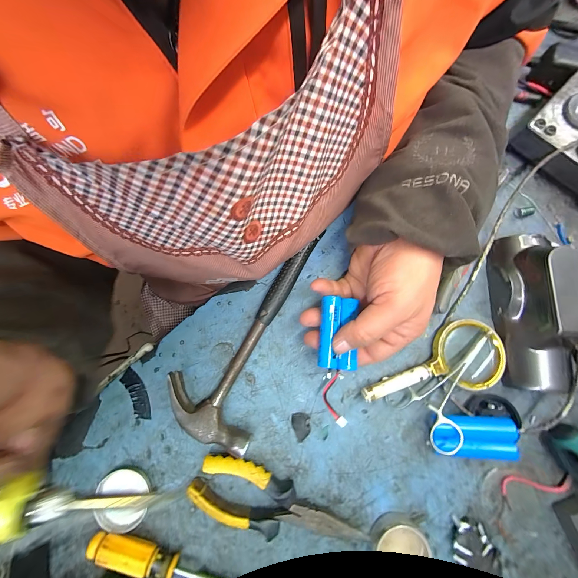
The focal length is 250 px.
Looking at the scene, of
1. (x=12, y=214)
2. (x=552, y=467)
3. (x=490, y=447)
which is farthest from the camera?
(x=552, y=467)

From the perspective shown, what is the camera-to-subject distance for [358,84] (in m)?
0.149

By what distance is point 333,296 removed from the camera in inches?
9.50

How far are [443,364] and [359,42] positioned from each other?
265mm

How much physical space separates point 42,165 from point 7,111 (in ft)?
0.084

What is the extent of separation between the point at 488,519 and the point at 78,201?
0.420m

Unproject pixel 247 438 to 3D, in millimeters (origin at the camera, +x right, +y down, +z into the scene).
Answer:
(-39, 141, 242)

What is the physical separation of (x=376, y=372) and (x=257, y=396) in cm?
12.7

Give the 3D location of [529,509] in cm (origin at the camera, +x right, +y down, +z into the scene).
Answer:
(22.6, 20.6, 24.1)

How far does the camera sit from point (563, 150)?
271mm

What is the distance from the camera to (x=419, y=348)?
271 mm

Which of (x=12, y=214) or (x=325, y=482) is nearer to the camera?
(x=12, y=214)

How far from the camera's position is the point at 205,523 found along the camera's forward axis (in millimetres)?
242

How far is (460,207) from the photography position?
184 millimetres

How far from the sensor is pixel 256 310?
0.928 ft

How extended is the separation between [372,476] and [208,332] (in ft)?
0.710

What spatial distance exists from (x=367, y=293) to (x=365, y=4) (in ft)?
0.574

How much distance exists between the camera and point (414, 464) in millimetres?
248

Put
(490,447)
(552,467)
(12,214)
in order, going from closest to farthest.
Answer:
(12,214) → (490,447) → (552,467)

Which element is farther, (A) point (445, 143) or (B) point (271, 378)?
(B) point (271, 378)

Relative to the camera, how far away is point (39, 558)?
0.781 feet

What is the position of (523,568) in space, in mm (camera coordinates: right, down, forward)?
(212, 253, 233)
